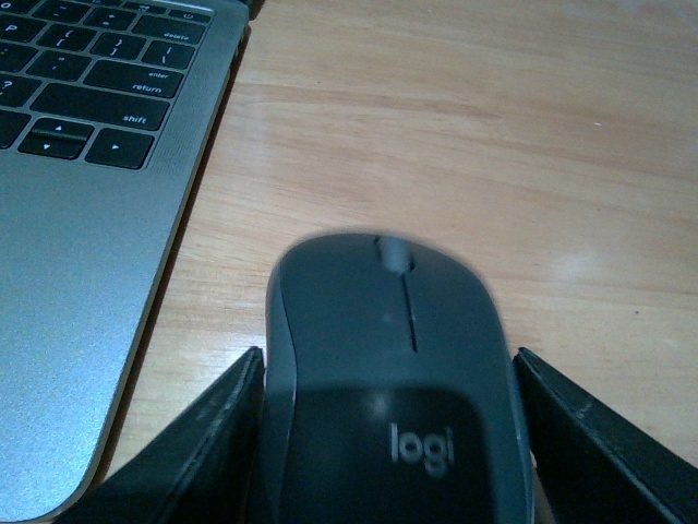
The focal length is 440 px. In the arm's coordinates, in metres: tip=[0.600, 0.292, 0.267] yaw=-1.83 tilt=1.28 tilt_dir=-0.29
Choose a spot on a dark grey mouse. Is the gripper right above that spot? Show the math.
Dark grey mouse: pixel (387, 360)
Spot straight below the gripper: (383, 364)
Gap right in the picture ≈ -0.002 m
Gap up in the picture ≈ -0.008 m
Picture right, in the arm's axes = (cos(yaw), sin(yaw)) = (cos(-1.83), sin(-1.83)) = (-0.256, -0.967)
Picture up, in the arm's axes = (-sin(yaw), cos(yaw)) = (0.967, -0.256)
Move = gap right × picture right + gap up × picture up = -0.002 × (-0.256, -0.967) + (-0.008) × (0.967, -0.256) = (-0.007, 0.004) m
Goal = tip + move = (0.600, 0.292) + (-0.007, 0.004) = (0.593, 0.296) m
Length of the move = √((-0.007)² + 0.004²) = 0.008 m
Lined up (within 0.02 m)? 0.008 < 0.02, so yes
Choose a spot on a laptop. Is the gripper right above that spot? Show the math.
Laptop: pixel (77, 218)
Spot straight below the gripper: (383, 364)
Gap right in the picture ≈ -0.083 m
Gap up in the picture ≈ 0.036 m
Picture right, in the arm's axes = (cos(yaw), sin(yaw)) = (cos(-1.83), sin(-1.83)) = (-0.256, -0.967)
Picture up, in the arm's axes = (-sin(yaw), cos(yaw)) = (0.967, -0.256)
Move = gap right × picture right + gap up × picture up = -0.083 × (-0.256, -0.967) + 0.036 × (0.967, -0.256) = (0.056, 0.071) m
Goal = tip + move = (0.600, 0.292) + (0.056, 0.071) = (0.656, 0.363) m
Length of the move = √(0.056² + 0.071²) = 0.090 m
Lined up (within 0.02 m)? 0.090 ≥ 0.02, so no
